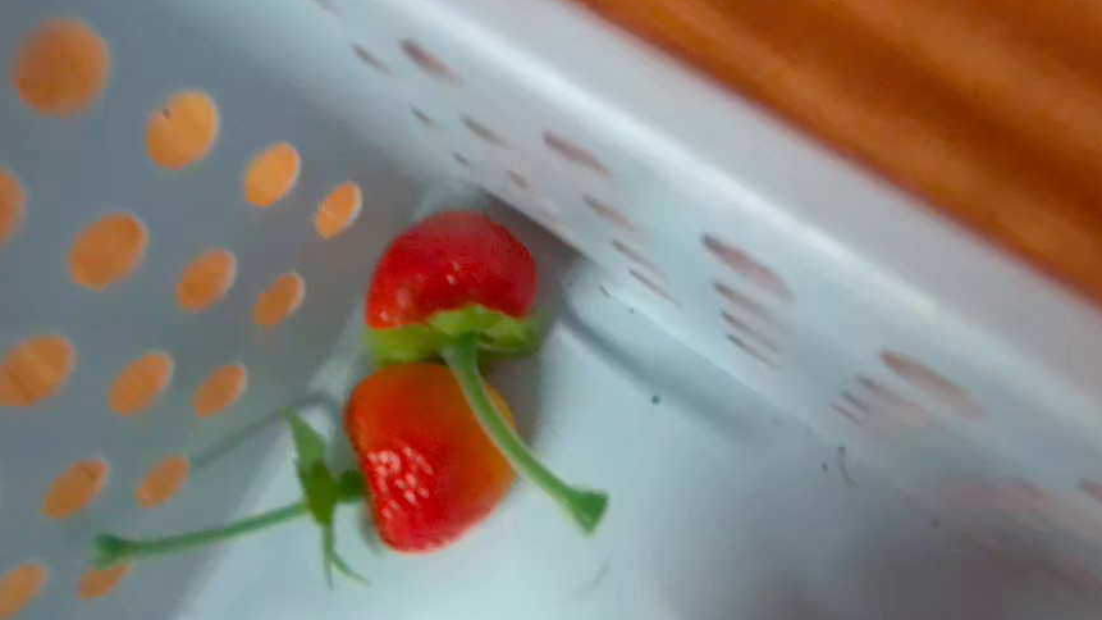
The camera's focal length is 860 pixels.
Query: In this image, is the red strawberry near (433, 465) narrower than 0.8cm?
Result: No.
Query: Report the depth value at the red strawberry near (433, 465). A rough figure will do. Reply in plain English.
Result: The depth is 12cm.
